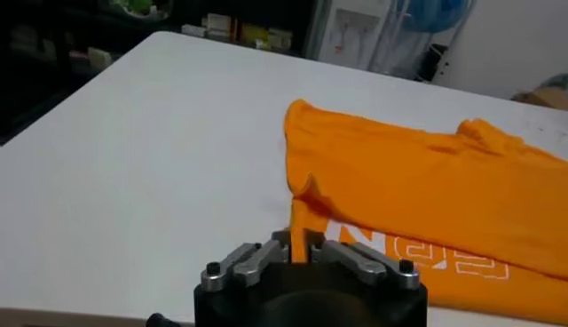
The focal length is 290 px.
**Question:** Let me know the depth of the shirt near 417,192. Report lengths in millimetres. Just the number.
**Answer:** 360

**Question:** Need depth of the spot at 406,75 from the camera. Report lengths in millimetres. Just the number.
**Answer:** 2060

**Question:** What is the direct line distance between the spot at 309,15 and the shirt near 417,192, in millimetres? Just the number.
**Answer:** 1705

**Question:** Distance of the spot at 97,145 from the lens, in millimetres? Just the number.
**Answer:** 320

